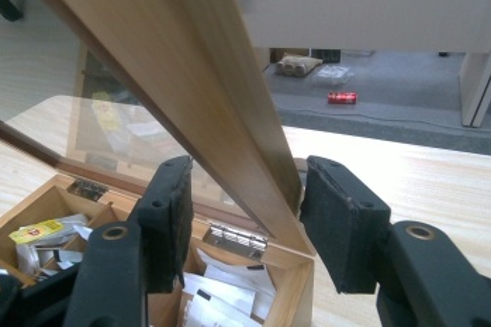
How wide is the metal hinge at pixel [232, 238], for grasping purposes? Give it in inches.
Answer: 0.5 inches
How much length does the metal hinge at pixel [232, 238] have? Give it in inches.
Answer: 1.4 inches
What depth does the camera see the metal hinge at pixel [232, 238] at? Give it in inches.
Answer: 7.4 inches
